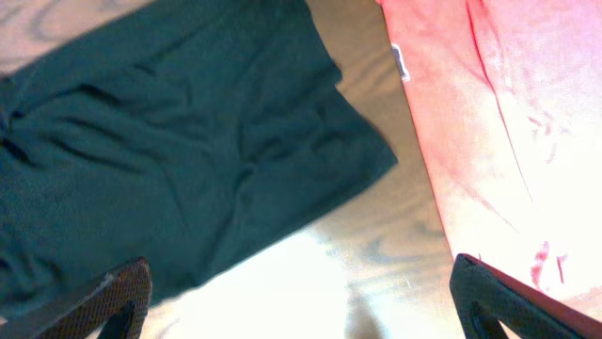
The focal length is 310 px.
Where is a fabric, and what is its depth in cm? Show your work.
Pixel: (189, 142)
Opposite edges: (83, 36), (218, 272)
Apparent size = √((218 - 83)² + (272 - 36)²) = 272 px
Real size ≈ 36.8 cm
Depth = focal length × real size / apparent size = 310 × 36.8 / 272 = 41.9 cm
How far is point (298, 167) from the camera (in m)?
0.413
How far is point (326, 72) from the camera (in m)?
0.410
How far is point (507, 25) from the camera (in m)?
0.404
